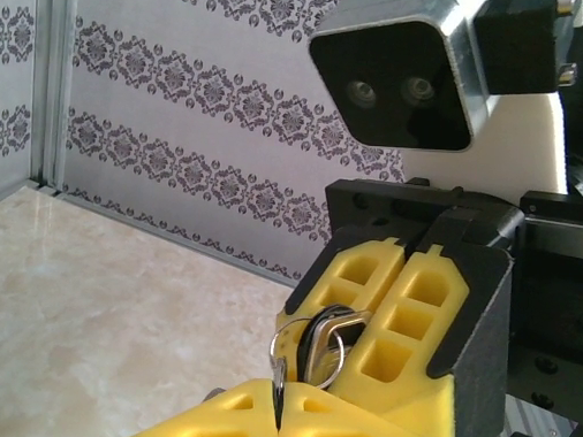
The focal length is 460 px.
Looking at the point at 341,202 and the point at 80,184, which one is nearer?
the point at 341,202

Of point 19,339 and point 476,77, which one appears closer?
point 476,77

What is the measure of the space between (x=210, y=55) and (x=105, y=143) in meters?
0.224

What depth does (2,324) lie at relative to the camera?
43.9 cm

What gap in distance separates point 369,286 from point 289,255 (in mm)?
614

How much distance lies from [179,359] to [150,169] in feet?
1.135

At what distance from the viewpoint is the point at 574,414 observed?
0.139m

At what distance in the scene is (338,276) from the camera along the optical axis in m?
0.136

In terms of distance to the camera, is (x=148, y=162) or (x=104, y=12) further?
(x=148, y=162)

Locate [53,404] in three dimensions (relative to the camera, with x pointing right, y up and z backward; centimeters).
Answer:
(-21.2, -16.6, -38.6)

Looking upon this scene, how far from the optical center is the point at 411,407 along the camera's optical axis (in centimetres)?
10.0

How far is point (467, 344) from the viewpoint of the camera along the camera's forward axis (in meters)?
0.104

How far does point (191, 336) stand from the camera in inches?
20.12

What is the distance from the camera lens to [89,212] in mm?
651

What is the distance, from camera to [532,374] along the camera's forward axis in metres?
0.143

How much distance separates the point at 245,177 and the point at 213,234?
118 millimetres

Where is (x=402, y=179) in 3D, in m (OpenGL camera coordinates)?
(0.158, 0.054, -0.655)

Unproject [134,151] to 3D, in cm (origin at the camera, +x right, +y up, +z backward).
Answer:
(-24.6, 10.5, -70.5)

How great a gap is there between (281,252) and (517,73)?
636 millimetres

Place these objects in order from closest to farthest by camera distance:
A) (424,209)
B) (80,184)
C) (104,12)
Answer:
(424,209), (104,12), (80,184)

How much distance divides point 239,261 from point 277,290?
11.2 centimetres

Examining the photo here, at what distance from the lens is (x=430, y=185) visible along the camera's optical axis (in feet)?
0.546

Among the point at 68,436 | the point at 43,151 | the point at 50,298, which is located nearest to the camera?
the point at 68,436
